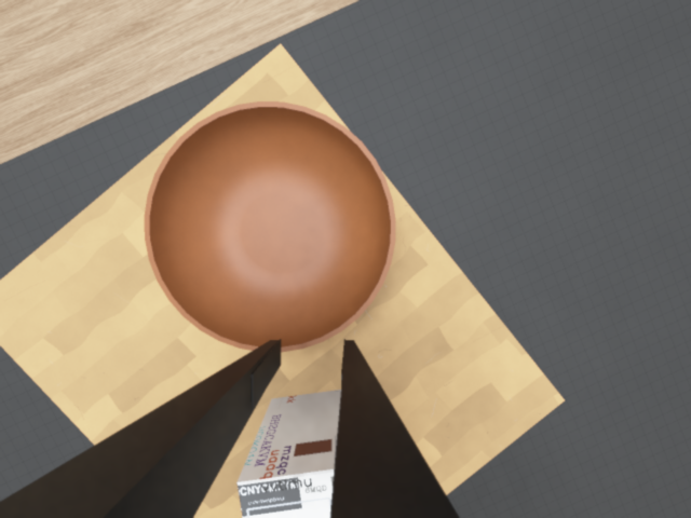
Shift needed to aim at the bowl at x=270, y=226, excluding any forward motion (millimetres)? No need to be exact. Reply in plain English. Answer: Needs 37 mm to the left and 68 mm up to point at the bowl.
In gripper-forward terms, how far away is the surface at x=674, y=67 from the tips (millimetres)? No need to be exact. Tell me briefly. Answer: 75 mm ahead.
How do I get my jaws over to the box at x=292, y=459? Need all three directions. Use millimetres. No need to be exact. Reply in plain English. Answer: 11 mm to the left, 57 mm down and 3 mm forward, gripper frame.
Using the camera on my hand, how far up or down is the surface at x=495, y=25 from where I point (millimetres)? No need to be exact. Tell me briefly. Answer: Target offset 207 mm up.
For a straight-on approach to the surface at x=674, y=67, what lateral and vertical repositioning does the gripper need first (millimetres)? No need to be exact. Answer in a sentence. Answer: It needs 249 mm to the right and 181 mm up.
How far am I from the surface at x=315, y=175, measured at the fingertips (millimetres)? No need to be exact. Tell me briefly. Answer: About 117 mm straight-line.
